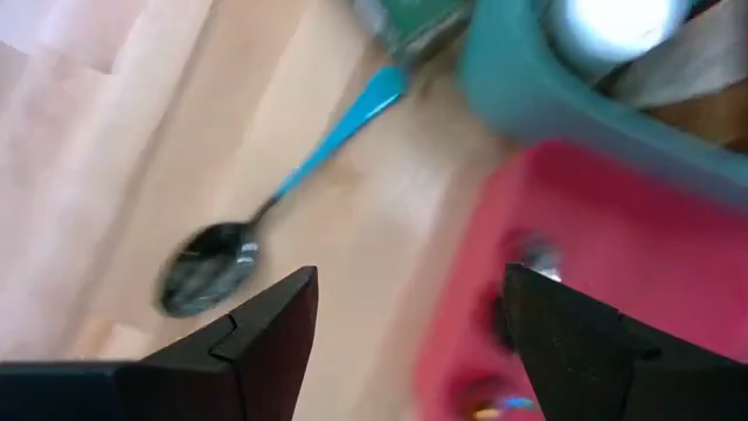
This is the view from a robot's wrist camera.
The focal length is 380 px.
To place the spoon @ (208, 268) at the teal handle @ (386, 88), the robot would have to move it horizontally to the right in the image.
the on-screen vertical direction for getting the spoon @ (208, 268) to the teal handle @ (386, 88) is up
